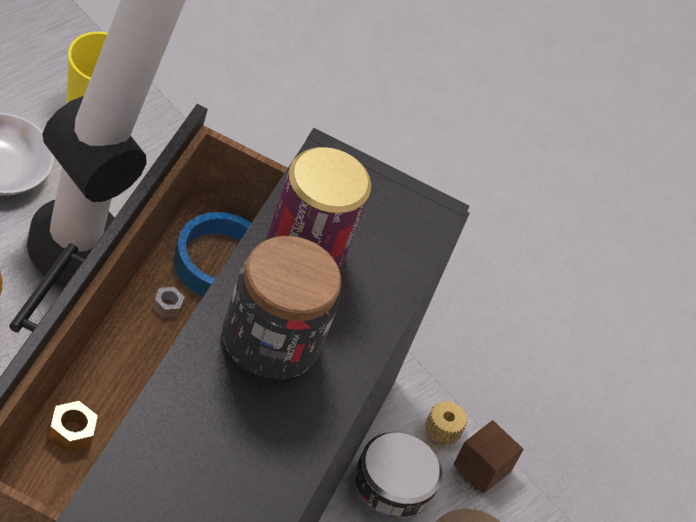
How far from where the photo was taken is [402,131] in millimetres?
3400

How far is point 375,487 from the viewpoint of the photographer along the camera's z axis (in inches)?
84.11

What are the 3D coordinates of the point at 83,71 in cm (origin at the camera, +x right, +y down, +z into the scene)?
(-29.1, -20.8, 236.0)

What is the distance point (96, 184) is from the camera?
2.114 m

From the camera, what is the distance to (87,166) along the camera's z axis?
6.887 ft

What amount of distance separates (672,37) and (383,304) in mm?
1867

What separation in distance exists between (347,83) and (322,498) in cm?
154.5

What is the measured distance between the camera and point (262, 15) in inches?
137.23

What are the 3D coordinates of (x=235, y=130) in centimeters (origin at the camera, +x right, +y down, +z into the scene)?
(-17.4, -20.1, 331.8)

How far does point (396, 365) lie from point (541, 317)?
1150 mm

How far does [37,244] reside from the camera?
2221mm

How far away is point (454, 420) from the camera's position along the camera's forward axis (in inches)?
87.48

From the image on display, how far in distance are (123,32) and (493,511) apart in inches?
24.41

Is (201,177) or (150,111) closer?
(201,177)

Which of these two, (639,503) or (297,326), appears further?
(639,503)

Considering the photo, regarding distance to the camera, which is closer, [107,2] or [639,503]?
[639,503]

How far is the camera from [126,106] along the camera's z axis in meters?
2.066

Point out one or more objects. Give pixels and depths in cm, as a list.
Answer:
- can (323, 200): 185.6 cm
- jar (282, 307): 178.7 cm
